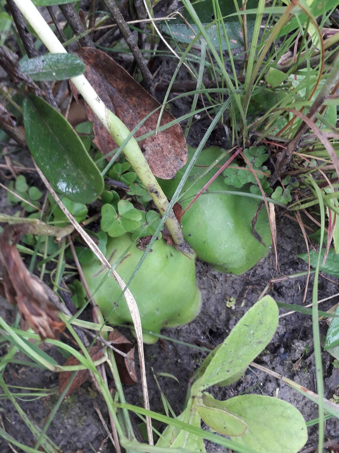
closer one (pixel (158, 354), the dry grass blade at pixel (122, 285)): The dry grass blade at pixel (122, 285)
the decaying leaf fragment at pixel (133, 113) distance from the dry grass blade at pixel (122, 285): 6.9 cm
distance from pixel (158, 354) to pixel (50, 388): 5.1 cm
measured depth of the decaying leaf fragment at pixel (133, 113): 16.0 cm
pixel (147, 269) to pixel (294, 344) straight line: 7.1 cm
